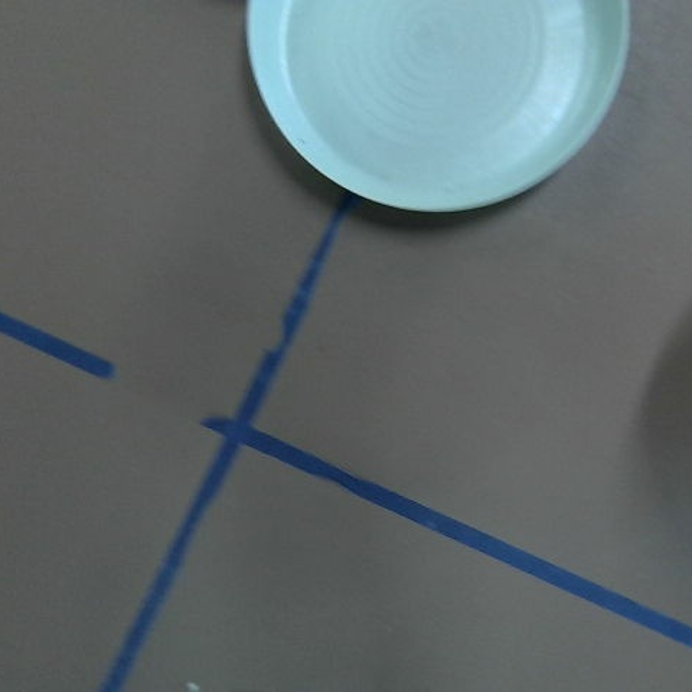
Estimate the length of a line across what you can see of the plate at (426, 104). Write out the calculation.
Actual size ~ 17.1 cm
Opposite edges: (265, 105), (609, 105)
Apparent size = 609 - 265 = 344 px
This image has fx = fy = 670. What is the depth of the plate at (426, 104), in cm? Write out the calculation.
Distance = focal length * actual size / apparent size = 670 * 17.1 / 344 = 33.3 cm
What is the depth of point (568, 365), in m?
0.35
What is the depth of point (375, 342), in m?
0.34
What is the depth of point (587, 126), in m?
0.33
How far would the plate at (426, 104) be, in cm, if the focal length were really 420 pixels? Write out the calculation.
Distance = focal length * actual size / apparent size = 420 * 17.1 / 344 = 20.9 cm
